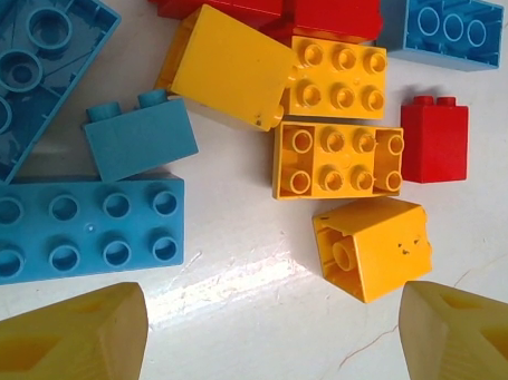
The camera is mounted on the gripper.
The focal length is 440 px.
Can you tell me whether the small red cube at (x=434, y=126) is more than 0.094 meters from the gripper's fingertips in a straight line?
(a) No (b) Yes

(b)

What sideways direction in this view does the blue brick at (x=437, y=26) need to be moved for it to be in line with the gripper?
(a) left (b) right

(a)

Considering only the vertical axis of the image, is the small red cube at (x=434, y=126) down or up from the blue brick at (x=437, y=26)?
(a) up (b) down

(b)

